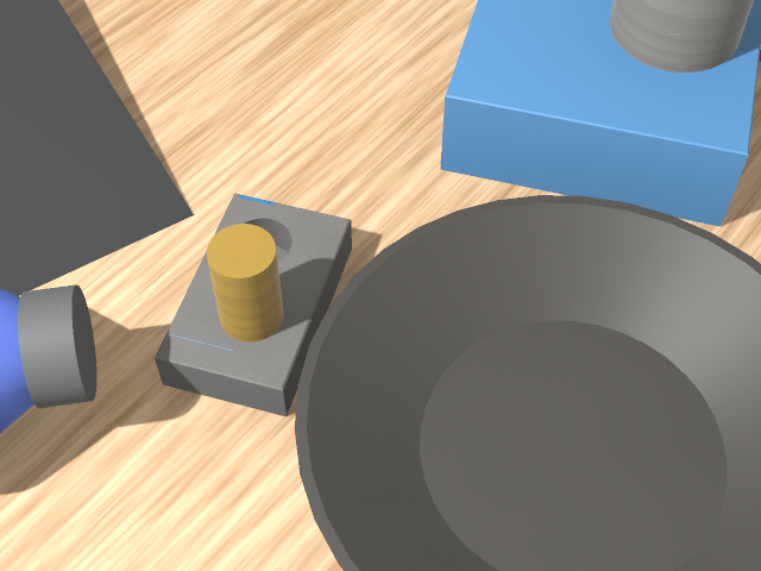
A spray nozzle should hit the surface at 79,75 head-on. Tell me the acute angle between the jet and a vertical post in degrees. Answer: 8°
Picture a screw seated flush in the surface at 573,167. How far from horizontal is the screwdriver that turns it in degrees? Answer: 0°
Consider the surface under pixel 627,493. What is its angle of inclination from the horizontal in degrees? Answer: 0°
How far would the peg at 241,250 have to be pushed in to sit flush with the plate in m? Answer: 0.03 m
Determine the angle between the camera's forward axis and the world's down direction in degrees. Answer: 36°
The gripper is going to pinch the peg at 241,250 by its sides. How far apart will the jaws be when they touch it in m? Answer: 0.02 m
